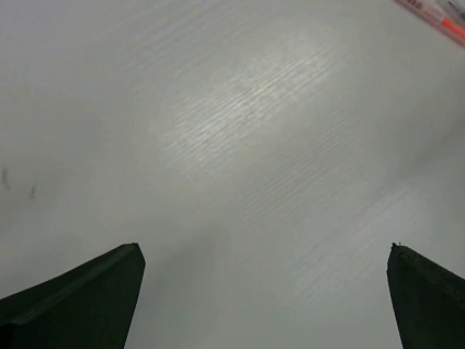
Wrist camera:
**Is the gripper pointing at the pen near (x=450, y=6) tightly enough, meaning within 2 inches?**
no

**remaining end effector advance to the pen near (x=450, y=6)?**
10.7 inches

